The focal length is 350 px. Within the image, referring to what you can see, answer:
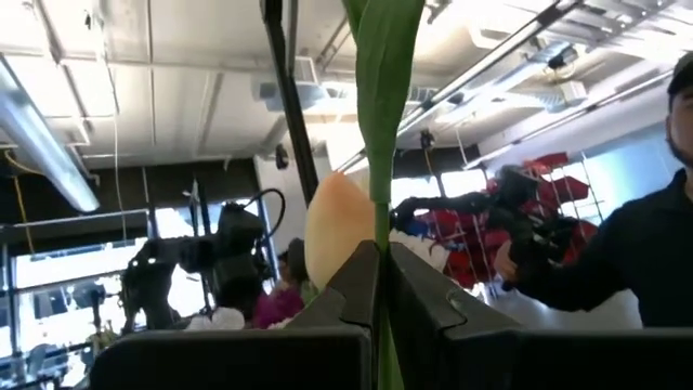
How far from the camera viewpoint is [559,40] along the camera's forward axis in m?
3.432

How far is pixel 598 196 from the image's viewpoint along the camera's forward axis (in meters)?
4.635

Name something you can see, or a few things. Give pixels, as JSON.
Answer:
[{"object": "cream-peach tulip", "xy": [338, 229]}]

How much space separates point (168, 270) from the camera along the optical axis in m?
0.696

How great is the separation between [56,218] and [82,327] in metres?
1.260

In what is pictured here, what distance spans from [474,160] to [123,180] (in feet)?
16.884

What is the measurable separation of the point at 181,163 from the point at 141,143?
0.683 meters

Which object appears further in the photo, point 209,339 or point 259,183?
point 259,183

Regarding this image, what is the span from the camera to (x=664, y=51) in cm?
397.8

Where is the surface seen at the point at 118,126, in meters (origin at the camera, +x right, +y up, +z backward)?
(-2.476, 0.772, -3.718)

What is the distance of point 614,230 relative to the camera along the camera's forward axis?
75.4 cm

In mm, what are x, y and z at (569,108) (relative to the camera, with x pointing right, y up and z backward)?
(3172, 1295, -5028)

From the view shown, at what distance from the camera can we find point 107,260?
399.5 cm

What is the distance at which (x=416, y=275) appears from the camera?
80mm

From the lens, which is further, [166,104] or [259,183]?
[259,183]

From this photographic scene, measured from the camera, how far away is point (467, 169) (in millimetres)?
5765

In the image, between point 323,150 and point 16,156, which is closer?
point 16,156

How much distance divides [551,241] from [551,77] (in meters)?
4.875
